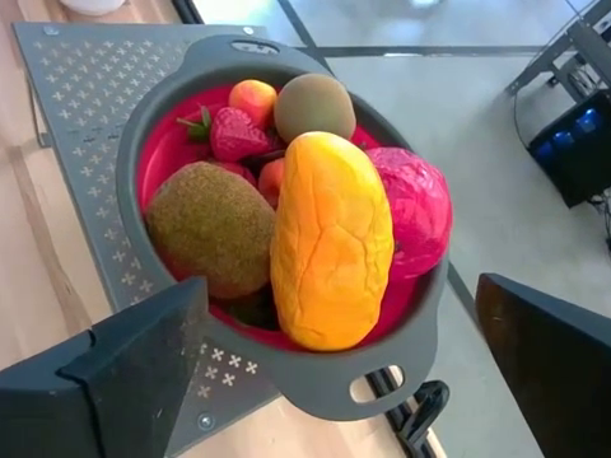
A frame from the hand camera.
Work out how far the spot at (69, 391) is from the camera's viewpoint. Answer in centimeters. Around 5.7 centimeters.
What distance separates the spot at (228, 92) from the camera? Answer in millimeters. 264 millimeters.
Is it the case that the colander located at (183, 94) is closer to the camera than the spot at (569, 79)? yes
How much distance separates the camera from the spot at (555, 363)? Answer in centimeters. It's 7.7 centimeters away.
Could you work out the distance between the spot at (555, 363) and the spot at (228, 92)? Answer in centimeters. Around 23.9 centimeters, point to point.
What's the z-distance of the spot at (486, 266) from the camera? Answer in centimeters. Its depth is about 180.0 centimeters.
